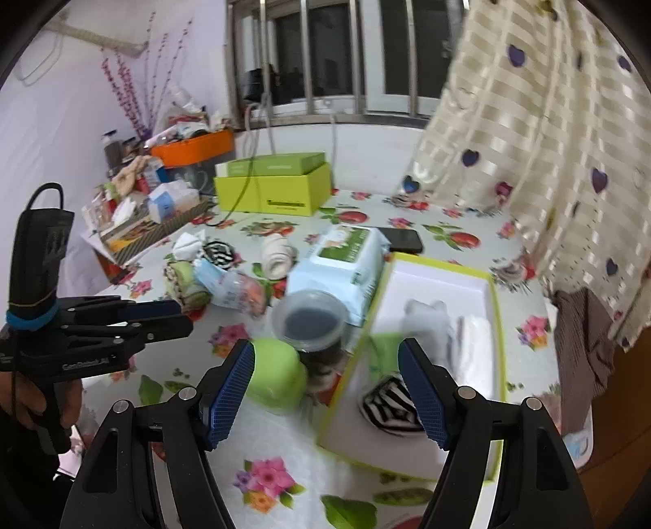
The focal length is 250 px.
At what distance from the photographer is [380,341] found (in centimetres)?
25.8

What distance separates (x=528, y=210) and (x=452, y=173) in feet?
0.72

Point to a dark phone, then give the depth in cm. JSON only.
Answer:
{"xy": [401, 240], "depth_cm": 43.4}

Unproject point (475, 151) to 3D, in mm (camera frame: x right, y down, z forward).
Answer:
(319, -264, 412)

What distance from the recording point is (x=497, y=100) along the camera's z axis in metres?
0.30

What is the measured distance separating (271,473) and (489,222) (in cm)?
59.6

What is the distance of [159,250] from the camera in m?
0.47

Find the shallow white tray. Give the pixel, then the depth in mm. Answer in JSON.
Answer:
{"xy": [443, 280], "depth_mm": 343}

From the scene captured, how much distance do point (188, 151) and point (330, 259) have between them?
60.0cm

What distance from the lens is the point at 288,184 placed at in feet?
1.69

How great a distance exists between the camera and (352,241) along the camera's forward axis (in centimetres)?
32.0

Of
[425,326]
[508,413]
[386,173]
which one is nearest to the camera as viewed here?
[508,413]

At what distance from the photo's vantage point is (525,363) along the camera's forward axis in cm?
21.6

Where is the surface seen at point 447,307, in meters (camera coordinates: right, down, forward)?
(0.165, 0.041, 0.306)

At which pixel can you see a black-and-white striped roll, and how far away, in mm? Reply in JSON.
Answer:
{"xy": [388, 407], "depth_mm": 185}

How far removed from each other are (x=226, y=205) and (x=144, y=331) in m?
0.53

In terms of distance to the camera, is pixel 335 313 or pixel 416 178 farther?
pixel 416 178

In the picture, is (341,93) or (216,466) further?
(341,93)

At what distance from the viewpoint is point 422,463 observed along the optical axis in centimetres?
15.8

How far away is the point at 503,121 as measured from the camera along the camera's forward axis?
1.089ft
